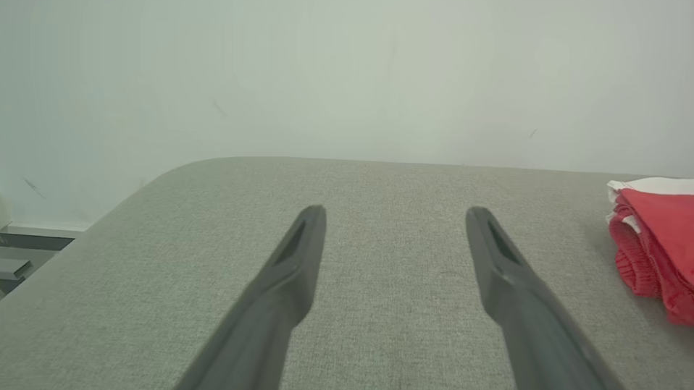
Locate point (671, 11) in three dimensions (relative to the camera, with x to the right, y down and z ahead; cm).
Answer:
(52.3, -30.0, 50.4)

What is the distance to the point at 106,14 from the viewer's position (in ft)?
2.083

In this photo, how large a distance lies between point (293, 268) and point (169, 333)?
0.696 feet

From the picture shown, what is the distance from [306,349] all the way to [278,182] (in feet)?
0.799

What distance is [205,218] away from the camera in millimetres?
372

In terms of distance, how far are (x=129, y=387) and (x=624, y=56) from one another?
769 mm

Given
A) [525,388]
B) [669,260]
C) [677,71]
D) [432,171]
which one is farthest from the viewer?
[677,71]

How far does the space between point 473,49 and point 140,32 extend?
0.573 metres

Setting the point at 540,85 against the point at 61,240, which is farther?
the point at 61,240

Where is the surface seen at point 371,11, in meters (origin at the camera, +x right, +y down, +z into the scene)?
(0.041, -0.299, 0.575)

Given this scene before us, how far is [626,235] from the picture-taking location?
26.3 centimetres

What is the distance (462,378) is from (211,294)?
0.190m

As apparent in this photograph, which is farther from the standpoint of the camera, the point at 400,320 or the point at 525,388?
the point at 400,320

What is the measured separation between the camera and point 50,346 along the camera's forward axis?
0.808 feet

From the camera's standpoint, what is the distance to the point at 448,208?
357 millimetres

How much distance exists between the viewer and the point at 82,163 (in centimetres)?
77.3

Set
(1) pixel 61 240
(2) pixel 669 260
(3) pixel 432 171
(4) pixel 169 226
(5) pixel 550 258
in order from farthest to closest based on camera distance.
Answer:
1. (1) pixel 61 240
2. (3) pixel 432 171
3. (4) pixel 169 226
4. (5) pixel 550 258
5. (2) pixel 669 260

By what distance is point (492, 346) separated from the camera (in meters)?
0.217

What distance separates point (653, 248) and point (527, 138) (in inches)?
17.15

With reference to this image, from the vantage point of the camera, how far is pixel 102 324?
0.260m

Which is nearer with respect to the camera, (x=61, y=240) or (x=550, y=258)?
(x=550, y=258)

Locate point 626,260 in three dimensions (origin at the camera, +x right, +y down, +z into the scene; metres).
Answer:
(0.229, 0.054, 0.260)

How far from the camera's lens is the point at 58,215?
84.4 cm
